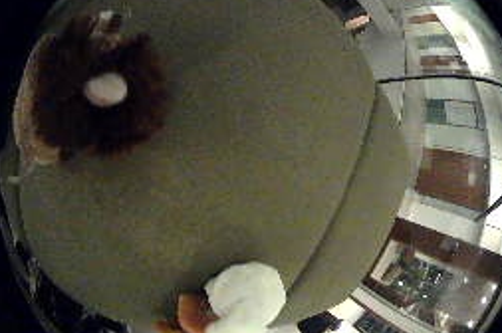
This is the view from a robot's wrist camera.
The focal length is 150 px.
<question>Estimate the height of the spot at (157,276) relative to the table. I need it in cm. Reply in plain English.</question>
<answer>Its height is 0.0 centimeters.</answer>
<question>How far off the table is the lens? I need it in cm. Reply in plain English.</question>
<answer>It's 15.4 centimeters up.</answer>
